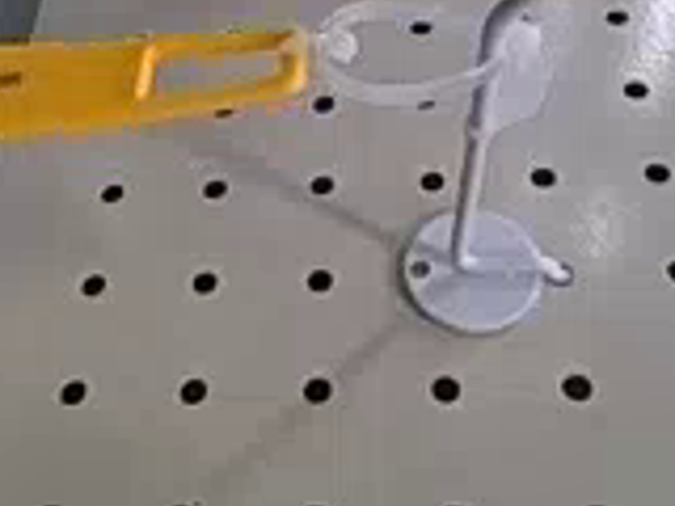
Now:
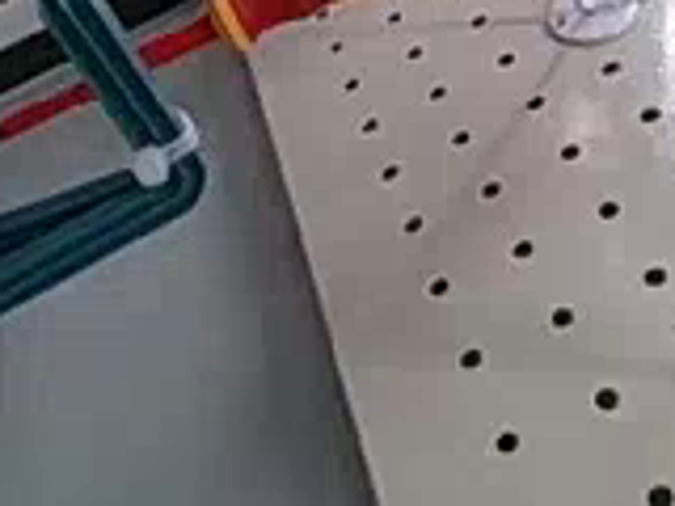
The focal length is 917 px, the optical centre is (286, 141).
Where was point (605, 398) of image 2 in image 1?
[214, 187]
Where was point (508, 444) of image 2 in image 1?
[112, 196]
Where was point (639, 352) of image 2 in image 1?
[268, 161]
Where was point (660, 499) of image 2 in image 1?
[204, 284]
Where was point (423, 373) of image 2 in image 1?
hidden
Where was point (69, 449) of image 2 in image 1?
out of view
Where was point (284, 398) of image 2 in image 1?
out of view
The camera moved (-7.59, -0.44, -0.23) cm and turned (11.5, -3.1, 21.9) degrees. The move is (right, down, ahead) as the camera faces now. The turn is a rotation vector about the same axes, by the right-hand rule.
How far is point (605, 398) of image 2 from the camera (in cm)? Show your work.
In image 1: (214, 187)
Lens distortion: small
With the camera's turn undone = (214, 187) rotated by (-11.5, 3.1, -21.9) degrees = (320, 386)
Shift in x = 320 − 605 = -285 px
Pixels from centre = 320 − 286 = 34 px
Depth = (focal length × move right − pixels from centre × move ahead) ÷ shift = (917 × (-7.59) − 34 × (-0.23)) ÷ (-285) = (-6960.03 − (-7.82)) ÷ (-285) = -6952.21 ÷ (-285) = 24.4 cm
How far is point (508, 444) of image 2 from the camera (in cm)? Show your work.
In image 1: (112, 196)
Lens distortion: small
With the camera's turn undone = (112, 196) rotated by (-11.5, 3.1, -21.9) degrees = (226, 434)
Shift in x = 226 − 508 = -282 px
Pixels from centre = 226 − 286 = -60 px
Depth = (focal length × move right − pixels from centre × move ahead) ÷ shift = (917 × (-7.59) − (-60) × (-0.23)) ÷ (-282) = (-6960.03 − 13.8) ÷ (-282) = -6973.83 ÷ (-282) = 24.7 cm
